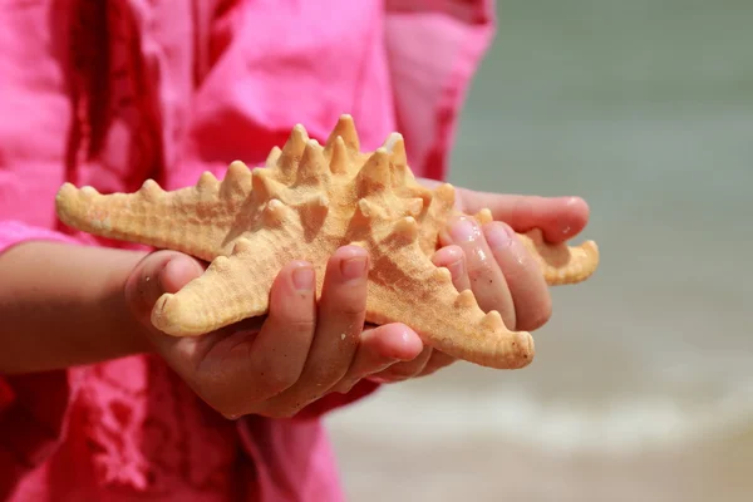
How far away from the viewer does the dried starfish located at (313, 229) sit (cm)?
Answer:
42.9 centimeters or so.
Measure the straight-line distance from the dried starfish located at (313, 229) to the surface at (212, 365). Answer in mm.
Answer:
Somewhere around 58 millimeters.
